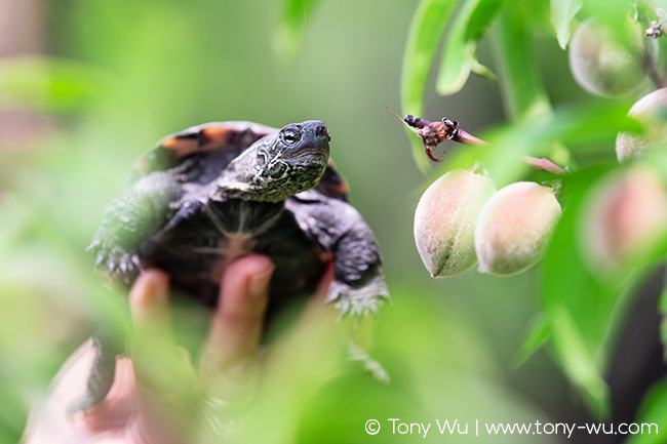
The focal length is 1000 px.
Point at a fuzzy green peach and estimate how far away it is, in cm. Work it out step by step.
Location: (450, 222)
Opposite edges: (435, 276), (465, 170)
Size in pixels = sqrt((465 - 435)^2 + (276 - 170)^2) = 110 px
Real size ≈ 3.7 cm
Depth = focal length * real size / size in pixels = 1000 * 3.7 / 110 = 33.6 cm
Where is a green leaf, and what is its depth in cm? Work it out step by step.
Location: (584, 297)
Opposite edges: (574, 174), (598, 416)
Size in pixels = sqrt((598 - 574)^2 + (416 - 174)^2) = 243 px
Real size ≈ 7.0 cm
Depth = focal length * real size / size in pixels = 1000 * 7.0 / 243 = 28.8 cm
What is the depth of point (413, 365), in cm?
46.2
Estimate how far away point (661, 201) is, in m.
0.260
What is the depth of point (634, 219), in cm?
26.2
